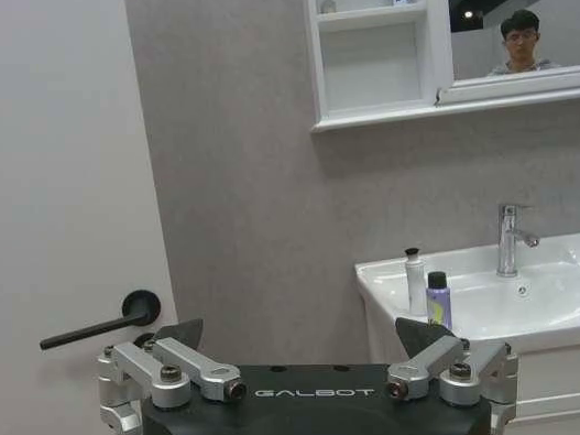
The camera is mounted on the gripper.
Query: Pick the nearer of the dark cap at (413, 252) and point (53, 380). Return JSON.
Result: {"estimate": "point (53, 380)"}
